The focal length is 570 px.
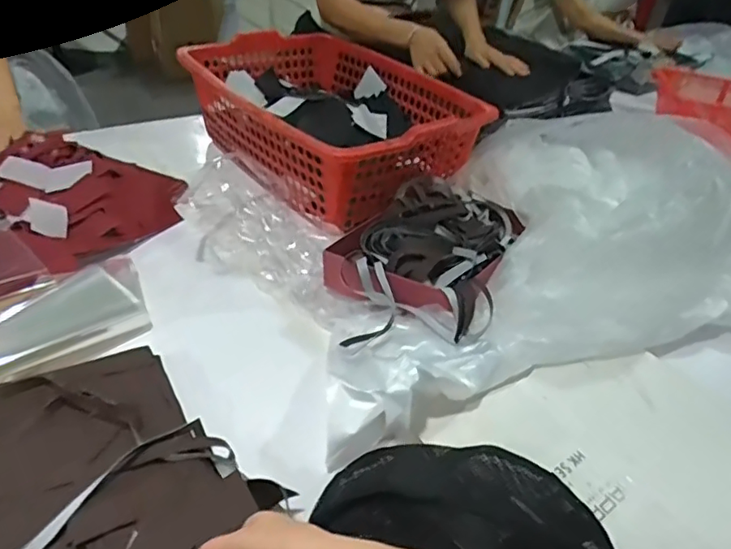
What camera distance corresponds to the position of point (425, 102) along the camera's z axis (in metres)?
1.16

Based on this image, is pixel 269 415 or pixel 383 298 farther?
pixel 383 298

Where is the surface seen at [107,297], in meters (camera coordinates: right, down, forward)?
(-0.318, 0.029, 0.706)

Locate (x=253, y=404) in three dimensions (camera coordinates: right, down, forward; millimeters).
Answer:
(-130, 150, 664)

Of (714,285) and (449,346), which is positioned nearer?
(449,346)

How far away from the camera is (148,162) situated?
1.21 meters

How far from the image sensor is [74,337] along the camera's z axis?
2.250 feet

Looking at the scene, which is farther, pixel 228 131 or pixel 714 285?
pixel 228 131

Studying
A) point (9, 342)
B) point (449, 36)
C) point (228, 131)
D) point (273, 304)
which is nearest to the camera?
point (9, 342)

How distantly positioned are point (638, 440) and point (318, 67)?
41.31 inches

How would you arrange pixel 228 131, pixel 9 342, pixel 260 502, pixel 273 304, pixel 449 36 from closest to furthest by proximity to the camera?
pixel 260 502
pixel 9 342
pixel 273 304
pixel 228 131
pixel 449 36

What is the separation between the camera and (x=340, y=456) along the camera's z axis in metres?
0.60

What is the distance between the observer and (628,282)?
0.80 meters

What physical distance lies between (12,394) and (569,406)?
616 millimetres

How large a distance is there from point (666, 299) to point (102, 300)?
0.75 metres

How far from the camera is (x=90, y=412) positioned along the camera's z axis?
0.58 m

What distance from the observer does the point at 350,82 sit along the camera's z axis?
51.46 inches

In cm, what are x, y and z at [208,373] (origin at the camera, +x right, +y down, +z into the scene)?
(-19.0, 11.9, 69.2)

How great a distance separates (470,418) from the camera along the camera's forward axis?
0.65 metres

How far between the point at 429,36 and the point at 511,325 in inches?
29.83

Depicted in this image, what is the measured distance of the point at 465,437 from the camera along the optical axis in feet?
2.08

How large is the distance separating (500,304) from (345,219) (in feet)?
1.11

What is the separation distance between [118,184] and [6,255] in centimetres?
25.7
